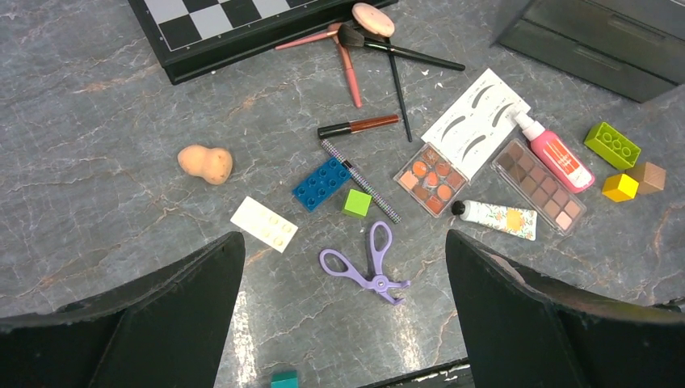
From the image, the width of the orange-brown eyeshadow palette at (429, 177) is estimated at 7.0 cm.
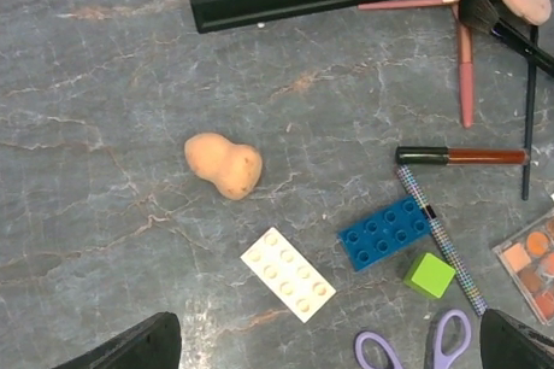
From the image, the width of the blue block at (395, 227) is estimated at 3.2 cm.
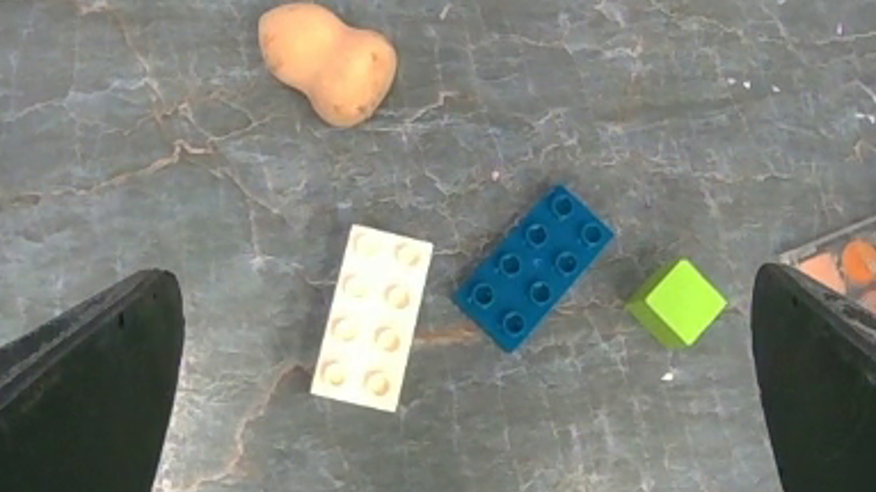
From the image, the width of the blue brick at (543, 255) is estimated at 3.2 cm.
